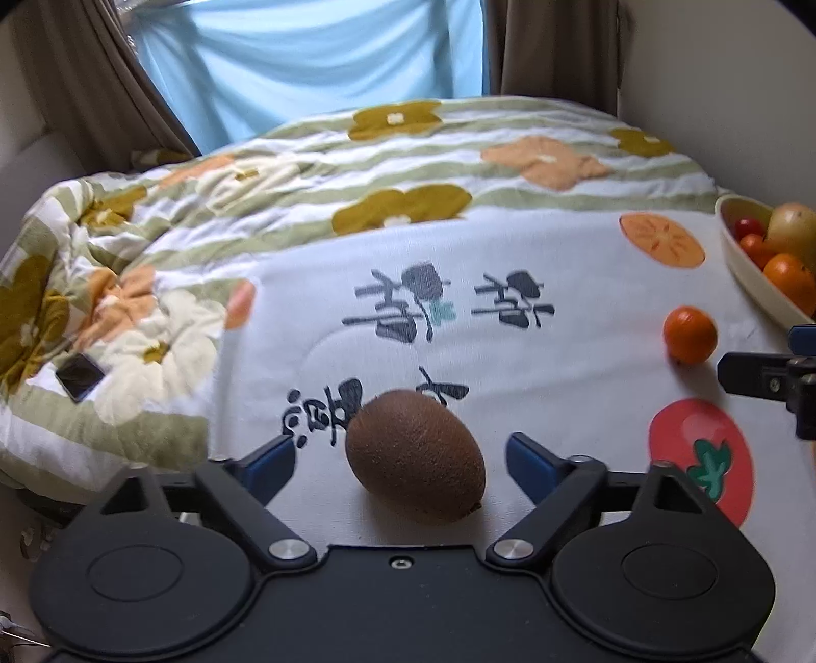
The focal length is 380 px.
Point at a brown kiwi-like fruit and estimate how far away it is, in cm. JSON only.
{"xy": [412, 454], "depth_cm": 12.5}
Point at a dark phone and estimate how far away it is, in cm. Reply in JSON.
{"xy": [77, 374], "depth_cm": 50.2}
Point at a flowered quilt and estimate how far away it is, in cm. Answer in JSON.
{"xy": [123, 270], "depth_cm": 69.1}
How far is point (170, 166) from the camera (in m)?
0.988
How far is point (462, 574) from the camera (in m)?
0.057
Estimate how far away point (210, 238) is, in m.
0.705
